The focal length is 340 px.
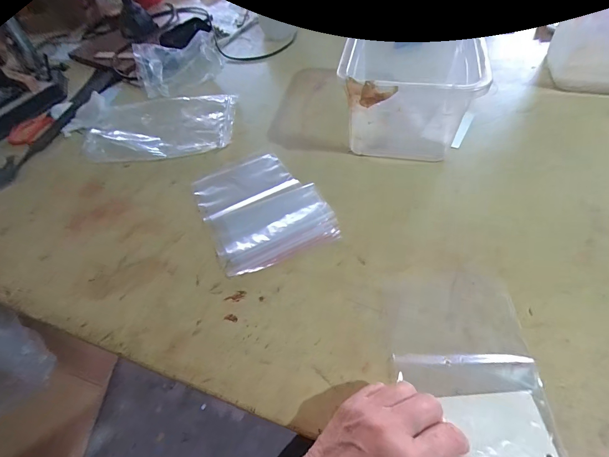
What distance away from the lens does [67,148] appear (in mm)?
656

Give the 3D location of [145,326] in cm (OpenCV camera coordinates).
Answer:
(-17.6, 10.9, 37.5)

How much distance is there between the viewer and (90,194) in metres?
0.53

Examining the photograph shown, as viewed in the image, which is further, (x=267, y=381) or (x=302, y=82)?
(x=302, y=82)

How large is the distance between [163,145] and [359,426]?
0.50 meters

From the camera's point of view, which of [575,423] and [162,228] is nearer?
[575,423]

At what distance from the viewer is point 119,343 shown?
14.04 inches

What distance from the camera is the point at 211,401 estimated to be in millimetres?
978

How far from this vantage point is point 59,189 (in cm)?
63.5

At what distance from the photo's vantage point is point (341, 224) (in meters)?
0.43

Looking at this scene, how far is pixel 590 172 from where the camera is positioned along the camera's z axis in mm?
445

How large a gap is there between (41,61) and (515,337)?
3.192ft

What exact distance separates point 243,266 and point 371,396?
0.20 m

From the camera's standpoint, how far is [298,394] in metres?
0.31

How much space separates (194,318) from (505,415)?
0.31 m

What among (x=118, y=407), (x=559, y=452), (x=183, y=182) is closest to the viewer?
(x=559, y=452)

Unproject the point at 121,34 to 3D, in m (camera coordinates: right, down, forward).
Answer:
(-0.481, -0.510, 0.890)

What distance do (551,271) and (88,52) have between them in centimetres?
105.5

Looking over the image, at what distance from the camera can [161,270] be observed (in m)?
0.41

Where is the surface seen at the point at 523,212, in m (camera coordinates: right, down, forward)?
(0.275, -0.021, 0.426)

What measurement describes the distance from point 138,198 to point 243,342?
28.9cm

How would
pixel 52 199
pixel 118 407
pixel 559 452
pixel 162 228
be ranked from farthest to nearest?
pixel 118 407 → pixel 52 199 → pixel 162 228 → pixel 559 452
